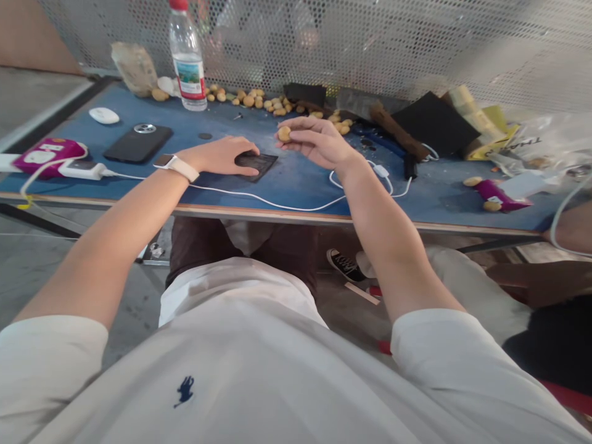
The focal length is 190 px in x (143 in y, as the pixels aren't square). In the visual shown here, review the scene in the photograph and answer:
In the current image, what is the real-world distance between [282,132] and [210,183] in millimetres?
170

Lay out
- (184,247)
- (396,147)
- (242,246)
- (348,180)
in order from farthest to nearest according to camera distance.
(242,246), (396,147), (184,247), (348,180)

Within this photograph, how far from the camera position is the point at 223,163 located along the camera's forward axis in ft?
1.098

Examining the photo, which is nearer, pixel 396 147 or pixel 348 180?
pixel 348 180

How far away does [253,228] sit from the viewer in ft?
3.858

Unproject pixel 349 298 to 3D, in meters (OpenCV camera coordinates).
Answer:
(0.274, 0.553, 1.124)

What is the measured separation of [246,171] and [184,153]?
0.384 ft

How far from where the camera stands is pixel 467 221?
48.8cm

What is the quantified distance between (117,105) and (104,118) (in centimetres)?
12.0

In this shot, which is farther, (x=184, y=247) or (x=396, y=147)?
(x=396, y=147)

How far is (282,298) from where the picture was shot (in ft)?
1.342

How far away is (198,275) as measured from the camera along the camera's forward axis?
425 mm

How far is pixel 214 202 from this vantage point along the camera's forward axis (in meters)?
0.328

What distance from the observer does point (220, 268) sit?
17.39 inches

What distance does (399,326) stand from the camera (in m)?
0.277

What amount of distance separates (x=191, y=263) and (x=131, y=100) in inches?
23.45

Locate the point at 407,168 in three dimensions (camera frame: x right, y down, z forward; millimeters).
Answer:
(258, -171, 534)

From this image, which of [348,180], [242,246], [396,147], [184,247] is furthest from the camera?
[242,246]

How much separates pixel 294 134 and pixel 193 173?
0.610 ft

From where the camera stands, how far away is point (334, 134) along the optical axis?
0.343 metres

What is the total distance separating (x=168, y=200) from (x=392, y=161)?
21.50 inches

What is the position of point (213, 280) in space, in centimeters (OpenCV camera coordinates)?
(-19.0, 17.9, 40.7)
